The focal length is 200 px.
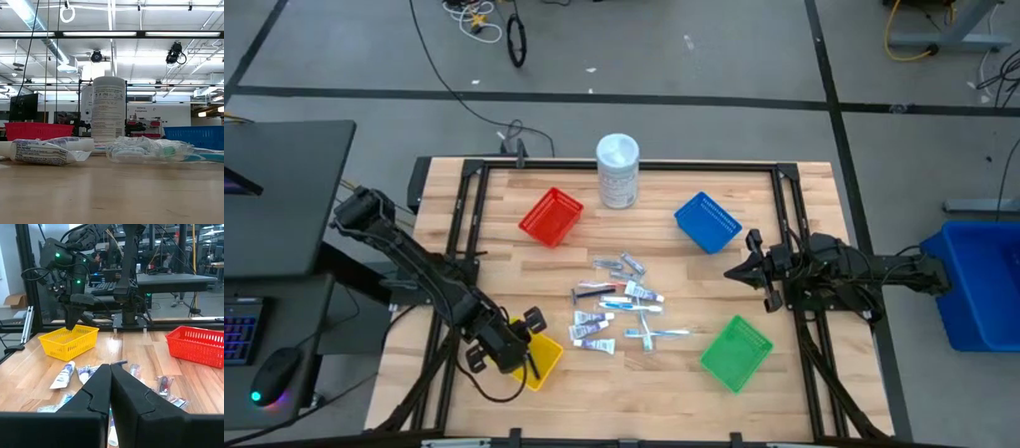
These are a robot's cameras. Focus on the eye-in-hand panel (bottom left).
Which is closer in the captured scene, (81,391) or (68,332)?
(81,391)

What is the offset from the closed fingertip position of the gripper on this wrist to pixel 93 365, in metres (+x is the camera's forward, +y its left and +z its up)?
(0.404, 0.050, -0.056)

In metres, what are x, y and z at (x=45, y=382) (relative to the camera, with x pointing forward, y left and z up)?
(0.441, 0.150, -0.104)

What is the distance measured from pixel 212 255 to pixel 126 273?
4.07 metres

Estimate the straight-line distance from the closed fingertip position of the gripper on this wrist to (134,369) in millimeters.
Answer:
380

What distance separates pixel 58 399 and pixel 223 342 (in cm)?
43.8

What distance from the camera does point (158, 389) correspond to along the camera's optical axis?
0.41m

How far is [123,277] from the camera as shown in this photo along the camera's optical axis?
70.5cm

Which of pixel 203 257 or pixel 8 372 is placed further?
pixel 203 257

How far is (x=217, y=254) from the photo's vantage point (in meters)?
4.05

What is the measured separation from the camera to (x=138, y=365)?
1.658ft

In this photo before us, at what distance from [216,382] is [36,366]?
423 millimetres

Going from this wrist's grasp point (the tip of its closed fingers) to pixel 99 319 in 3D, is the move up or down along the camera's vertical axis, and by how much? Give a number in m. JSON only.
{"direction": "up", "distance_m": 0.094}

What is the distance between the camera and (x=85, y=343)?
0.58 m

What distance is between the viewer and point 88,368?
0.46 m

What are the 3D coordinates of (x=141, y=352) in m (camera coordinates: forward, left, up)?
(0.582, -0.082, -0.047)

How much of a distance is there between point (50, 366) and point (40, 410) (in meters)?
0.19

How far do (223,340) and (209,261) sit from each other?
163.50 inches

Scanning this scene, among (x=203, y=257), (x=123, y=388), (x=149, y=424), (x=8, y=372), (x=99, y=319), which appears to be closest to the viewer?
(x=149, y=424)

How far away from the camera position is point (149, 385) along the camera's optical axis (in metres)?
0.43

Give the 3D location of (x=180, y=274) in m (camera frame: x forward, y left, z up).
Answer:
(1.337, -0.434, 0.394)

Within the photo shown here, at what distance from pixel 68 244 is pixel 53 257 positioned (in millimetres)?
63

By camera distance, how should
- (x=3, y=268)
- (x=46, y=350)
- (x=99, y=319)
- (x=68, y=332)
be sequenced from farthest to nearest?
(x=3, y=268) → (x=99, y=319) → (x=68, y=332) → (x=46, y=350)

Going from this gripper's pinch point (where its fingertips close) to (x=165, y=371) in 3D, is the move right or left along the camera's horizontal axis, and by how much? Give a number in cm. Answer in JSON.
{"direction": "right", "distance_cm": 12.4}

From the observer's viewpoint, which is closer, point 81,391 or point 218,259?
point 81,391

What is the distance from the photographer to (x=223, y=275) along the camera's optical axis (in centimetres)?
474.5

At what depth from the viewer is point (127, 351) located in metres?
0.59
